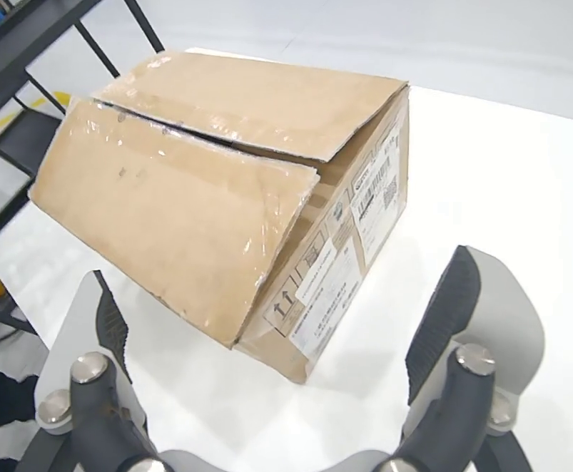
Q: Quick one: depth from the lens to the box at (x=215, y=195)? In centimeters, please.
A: About 25.2 centimeters.
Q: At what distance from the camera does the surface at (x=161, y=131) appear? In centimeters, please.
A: About 29.7 centimeters.
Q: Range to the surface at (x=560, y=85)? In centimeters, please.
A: About 117.7 centimeters.
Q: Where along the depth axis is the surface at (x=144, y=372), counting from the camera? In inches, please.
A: About 15.5 inches.
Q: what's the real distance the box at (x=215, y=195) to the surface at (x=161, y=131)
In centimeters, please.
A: About 9.4 centimeters.
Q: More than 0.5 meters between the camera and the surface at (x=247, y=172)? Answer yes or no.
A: No.
